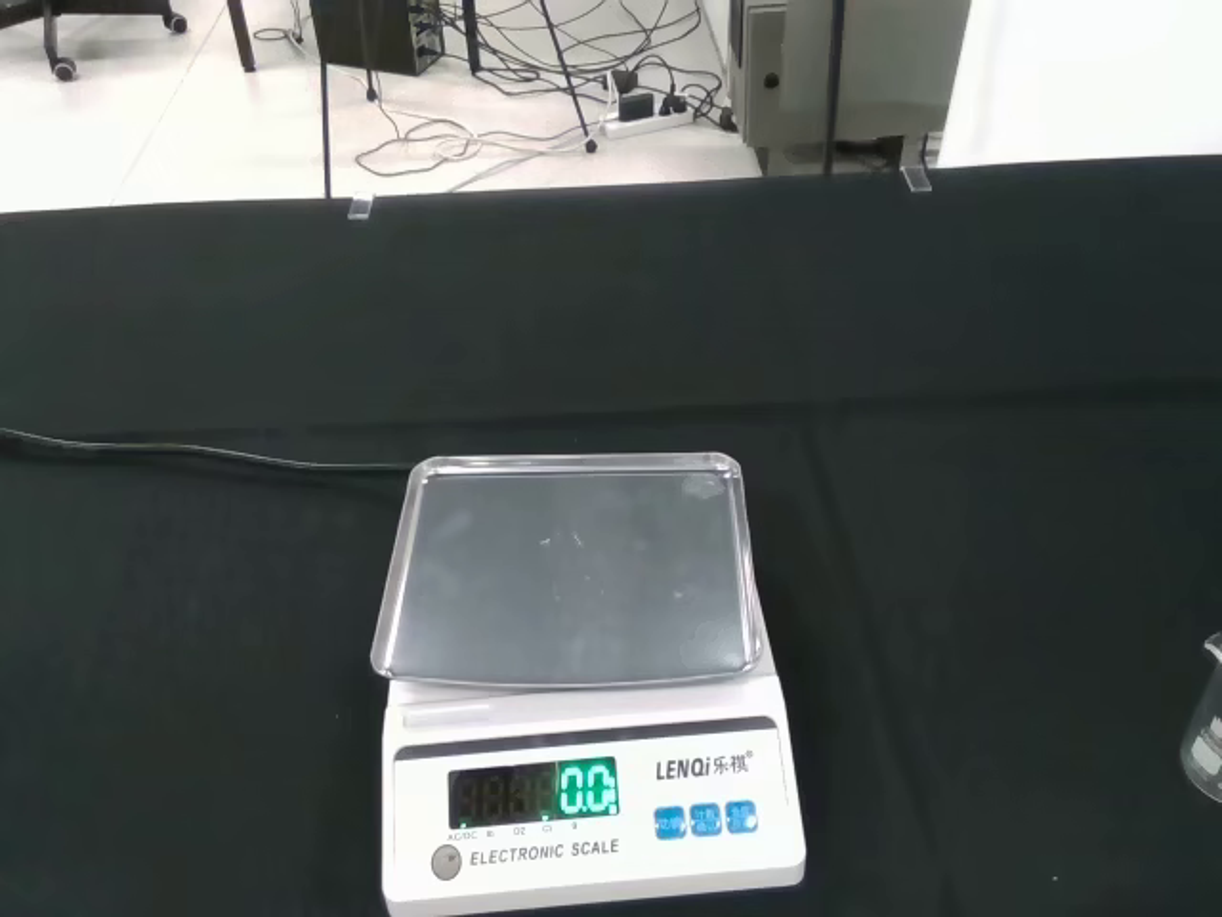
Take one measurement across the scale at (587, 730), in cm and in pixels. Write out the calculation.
Actual size ≈ 18.2 cm
Opposite edges: (390, 689), (773, 670)
Size in pixels = √((773 - 390)² + (689 - 670)²) = 383 px
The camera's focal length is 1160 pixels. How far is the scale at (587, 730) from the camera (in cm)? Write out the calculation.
Distance = focal length · actual size / size in pixels = 1160 · 18.2 / 383 = 55.1 cm
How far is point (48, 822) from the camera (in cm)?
56.3
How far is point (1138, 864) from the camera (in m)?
0.544
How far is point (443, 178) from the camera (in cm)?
273.6
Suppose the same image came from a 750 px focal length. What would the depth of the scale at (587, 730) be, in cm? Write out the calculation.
Distance = focal length · actual size / size in pixels = 750 · 18.2 / 383 = 35.6 cm
